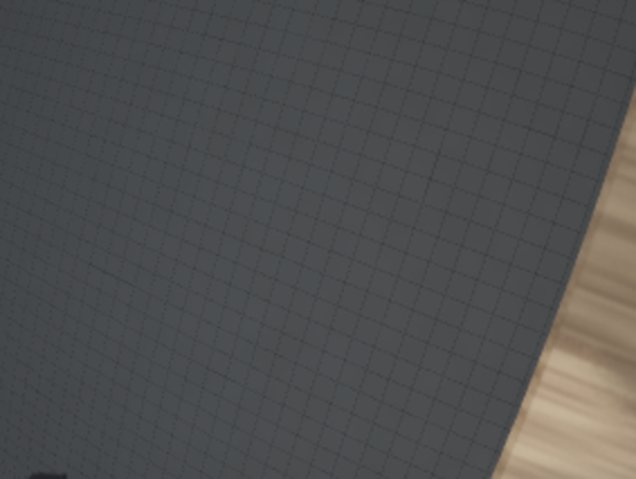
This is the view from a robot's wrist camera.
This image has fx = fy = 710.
Q: whether point (210, 156) is farther from the viewer than point (605, 124)
Return a boolean.
A: true
Q: Point (477, 61) — depth? Use centimeters. No need to be exact. Use a full sentence.
A: The z-distance from the camera to point (477, 61) is 84 cm.
Q: How far is point (108, 154) from me, looking through this camera? Use centimeters. No need to be exact. Use a full sentence.
A: Point (108, 154) has a depth from the camera of 108 cm.
Q: So how far away from us is point (241, 351) in this picture? Use centimeters. No need to be exact. Use a full sentence.
A: Measured from the camera, point (241, 351) is 99 cm away.
Q: Depth reading at point (293, 145)? Use centimeters. No need to be exact. Use a full sentence.
A: Along the camera's viewing axis, point (293, 145) is 94 cm out.
Q: What's the depth of point (194, 88) in this frame? Use centimeters. No need to be exact. Use a full sentence.
A: Point (194, 88) sits 101 cm from the camera.
Q: For the log: distance between point (293, 145) and point (108, 154)? Use centimeters. No need to be exact. Use a full sentence.
A: A string stretched from point (293, 145) to point (108, 154) would measure 32 cm.
